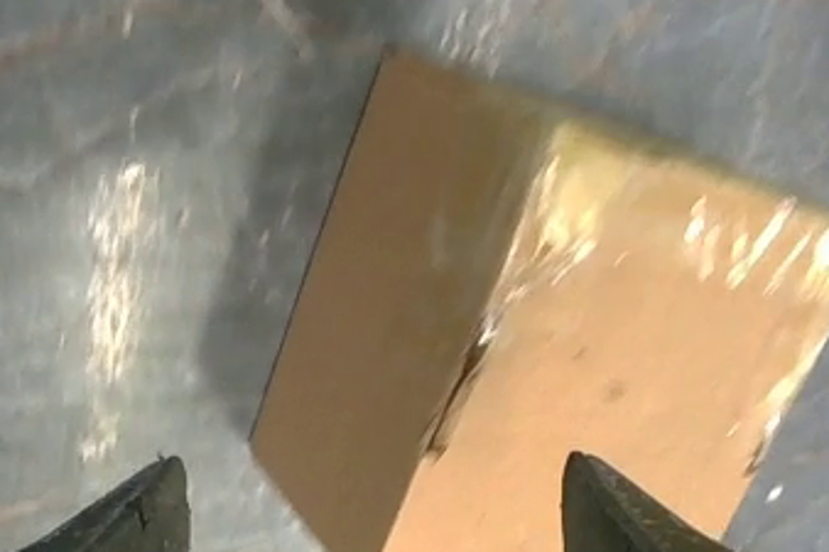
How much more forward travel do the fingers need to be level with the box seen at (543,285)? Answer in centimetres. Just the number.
4.5
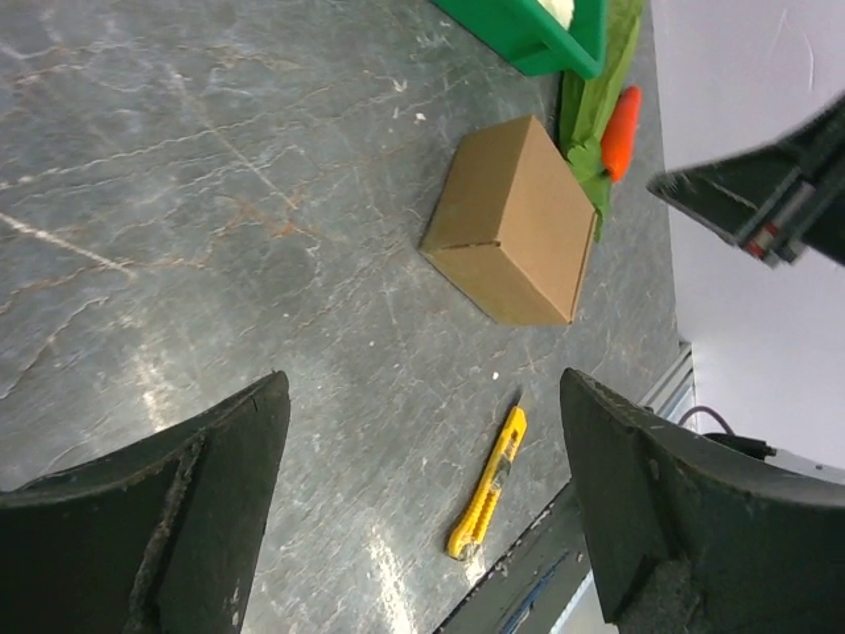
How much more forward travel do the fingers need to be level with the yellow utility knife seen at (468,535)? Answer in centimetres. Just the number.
4.1
